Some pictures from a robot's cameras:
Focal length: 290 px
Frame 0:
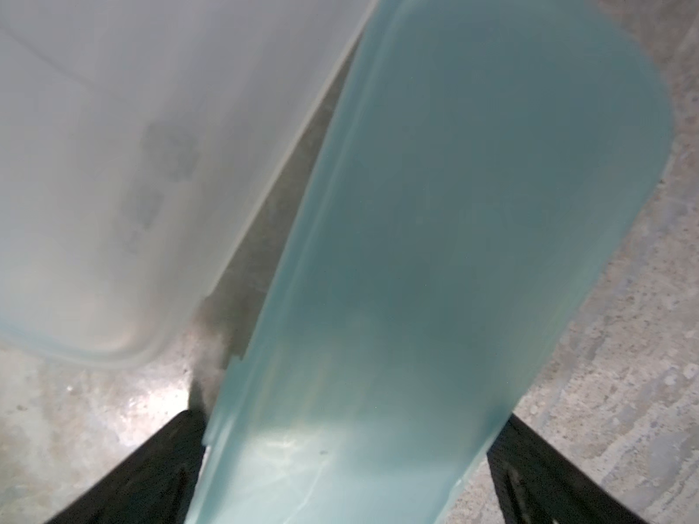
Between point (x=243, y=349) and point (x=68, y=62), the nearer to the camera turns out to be point (x=68, y=62).
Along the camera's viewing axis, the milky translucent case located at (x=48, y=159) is 2.6 inches out.
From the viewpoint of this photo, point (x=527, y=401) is 4.4 inches away.
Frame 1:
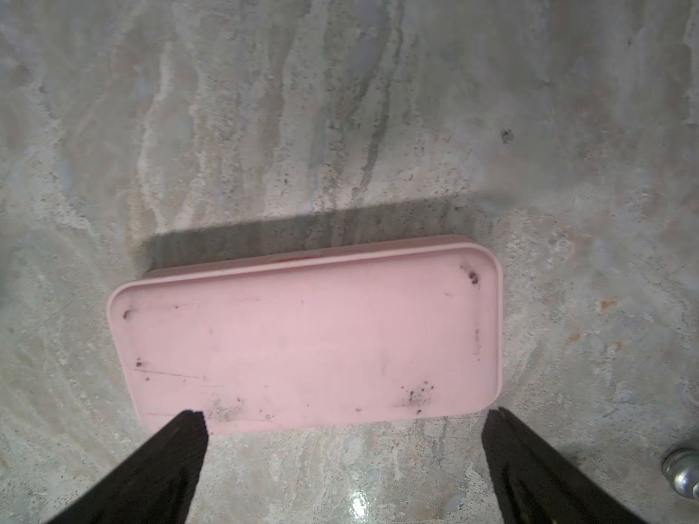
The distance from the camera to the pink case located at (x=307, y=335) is 5.7 inches.
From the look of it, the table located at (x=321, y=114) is 5.9 inches from the camera.
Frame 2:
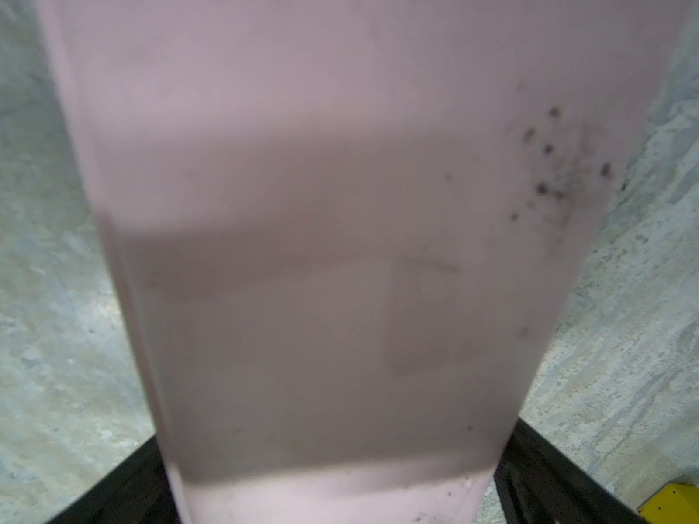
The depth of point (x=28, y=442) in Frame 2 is 3.6 inches.
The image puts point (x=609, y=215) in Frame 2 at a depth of 3.8 inches.
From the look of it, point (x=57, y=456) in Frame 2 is 3.8 inches from the camera.
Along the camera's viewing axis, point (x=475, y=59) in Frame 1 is 5.8 inches out.
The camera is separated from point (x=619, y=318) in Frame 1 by 7.0 inches.
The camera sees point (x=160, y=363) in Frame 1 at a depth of 5.9 inches.
